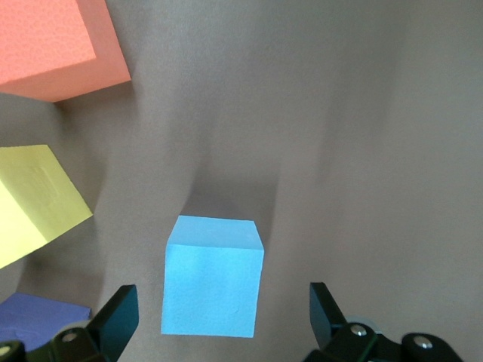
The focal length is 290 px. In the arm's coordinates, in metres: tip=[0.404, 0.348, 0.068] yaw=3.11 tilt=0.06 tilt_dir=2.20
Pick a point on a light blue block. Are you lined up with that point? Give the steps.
Light blue block: pixel (213, 275)
Where the gripper would land: (224, 285)
Error right in the picture ~ -0.006 m
Error up in the picture ~ 0.006 m
Picture right, in the arm's axes = (cos(yaw), sin(yaw)) = (cos(3.11), sin(3.11)) = (-1.000, 0.032)
Picture up, in the arm's axes = (-sin(yaw), cos(yaw)) = (-0.032, -1.000)
Move = error right * picture right + error up * picture up = -0.006 * (-1.000, 0.032) + 0.006 * (-0.032, -1.000) = (0.006, -0.006) m
Target = tip + move = (0.404, 0.348) + (0.006, -0.006) = (0.410, 0.342) m
Distance to move = sqrt(0.006**2 + (-0.006)**2) = 0.008 m
Lined up (within 0.02 m)? 0.008 < 0.02, so yes
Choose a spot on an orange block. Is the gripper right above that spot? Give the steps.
Orange block: pixel (56, 45)
Where the gripper would land: (224, 285)
Error right in the picture ~ -0.082 m
Error up in the picture ~ 0.130 m
Picture right, in the arm's axes = (cos(yaw), sin(yaw)) = (cos(3.11), sin(3.11)) = (-1.000, 0.032)
Picture up, in the arm's axes = (-sin(yaw), cos(yaw)) = (-0.032, -1.000)
Move = error right * picture right + error up * picture up = -0.082 * (-1.000, 0.032) + 0.130 * (-0.032, -1.000) = (0.078, -0.133) m
Target = tip + move = (0.404, 0.348) + (0.078, -0.133) = (0.482, 0.215) m
Distance to move = sqrt(0.078**2 + (-0.133)**2) = 0.154 m
Lined up (within 0.02 m)? 0.154 >= 0.02, so no
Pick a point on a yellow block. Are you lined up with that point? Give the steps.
Yellow block: pixel (34, 200)
Where the gripper would land: (224, 285)
Error right in the picture ~ -0.115 m
Error up in the picture ~ 0.047 m
Picture right, in the arm's axes = (cos(yaw), sin(yaw)) = (cos(3.11), sin(3.11)) = (-1.000, 0.032)
Picture up, in the arm's axes = (-sin(yaw), cos(yaw)) = (-0.032, -1.000)
Move = error right * picture right + error up * picture up = -0.115 * (-1.000, 0.032) + 0.047 * (-0.032, -1.000) = (0.113, -0.051) m
Target = tip + move = (0.404, 0.348) + (0.113, -0.051) = (0.517, 0.297) m
Distance to move = sqrt(0.113**2 + (-0.051)**2) = 0.124 m
Lined up (within 0.02 m)? 0.124 >= 0.02, so no
